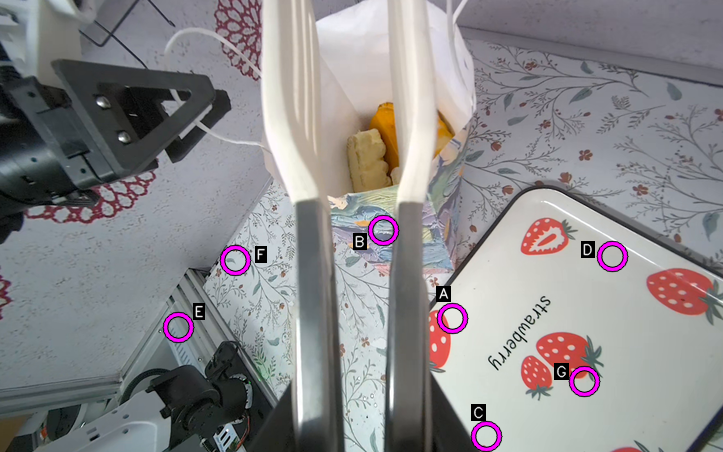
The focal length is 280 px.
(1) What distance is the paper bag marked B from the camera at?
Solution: ~26.2 centimeters
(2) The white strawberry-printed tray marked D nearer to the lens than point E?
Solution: yes
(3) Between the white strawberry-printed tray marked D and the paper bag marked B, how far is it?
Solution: ~30.0 centimeters
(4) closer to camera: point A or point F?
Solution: point A
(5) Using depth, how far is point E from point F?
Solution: ~19.2 centimeters
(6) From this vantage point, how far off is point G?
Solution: ~31.7 centimeters
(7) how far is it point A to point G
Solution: ~15.4 centimeters
